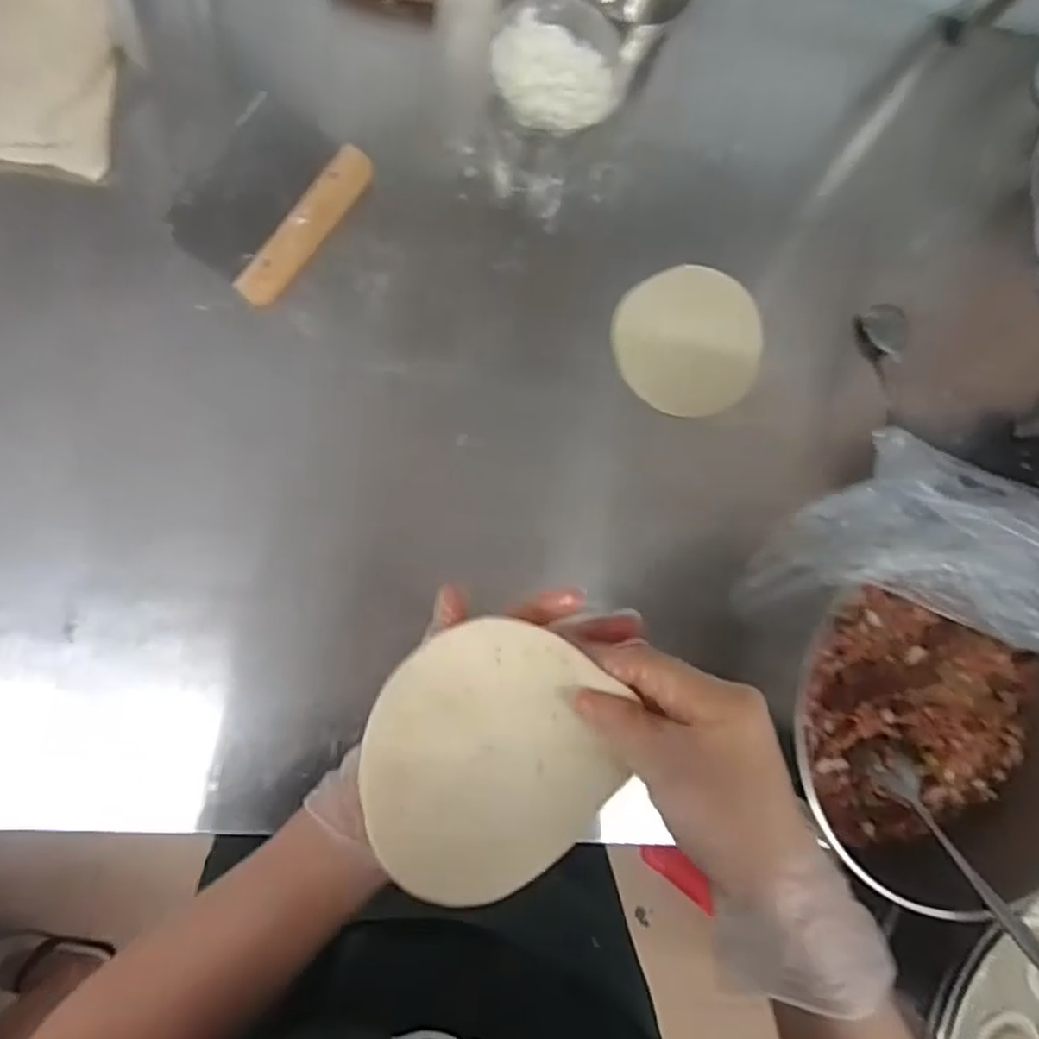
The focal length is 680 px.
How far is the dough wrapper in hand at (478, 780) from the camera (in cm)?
32.4
